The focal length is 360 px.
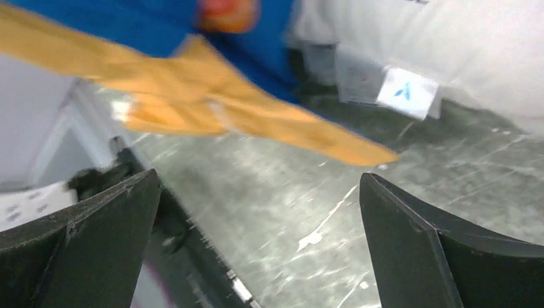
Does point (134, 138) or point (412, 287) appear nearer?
point (412, 287)

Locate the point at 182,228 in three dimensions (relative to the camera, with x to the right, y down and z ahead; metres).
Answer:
(-0.138, 0.113, 0.560)

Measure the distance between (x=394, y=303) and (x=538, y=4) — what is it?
191 mm

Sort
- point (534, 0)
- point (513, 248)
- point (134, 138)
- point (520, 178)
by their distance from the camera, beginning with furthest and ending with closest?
point (134, 138)
point (520, 178)
point (534, 0)
point (513, 248)

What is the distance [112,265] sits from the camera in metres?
0.109

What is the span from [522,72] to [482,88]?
2.6 centimetres

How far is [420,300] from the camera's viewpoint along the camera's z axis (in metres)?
0.091

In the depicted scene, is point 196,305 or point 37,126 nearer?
point 196,305

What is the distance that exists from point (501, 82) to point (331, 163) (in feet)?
0.811

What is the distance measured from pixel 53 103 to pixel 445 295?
79.5 cm

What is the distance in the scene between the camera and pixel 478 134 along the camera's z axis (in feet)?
1.249

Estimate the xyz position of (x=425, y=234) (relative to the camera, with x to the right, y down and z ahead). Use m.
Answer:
(0.036, 0.019, 0.086)

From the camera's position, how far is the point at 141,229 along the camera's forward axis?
13.3cm

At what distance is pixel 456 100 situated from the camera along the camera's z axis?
27.7 centimetres

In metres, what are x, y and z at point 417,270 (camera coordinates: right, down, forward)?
(0.036, 0.029, 0.091)

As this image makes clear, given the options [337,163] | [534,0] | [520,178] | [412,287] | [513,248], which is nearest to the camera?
[513,248]

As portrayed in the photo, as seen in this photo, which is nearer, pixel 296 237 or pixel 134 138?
pixel 296 237

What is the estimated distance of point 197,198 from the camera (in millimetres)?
559

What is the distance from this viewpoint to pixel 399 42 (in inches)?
10.26

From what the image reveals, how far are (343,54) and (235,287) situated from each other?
1.186 ft

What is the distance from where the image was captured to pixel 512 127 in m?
0.366

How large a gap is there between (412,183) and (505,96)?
0.635 ft

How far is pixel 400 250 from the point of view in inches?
4.05
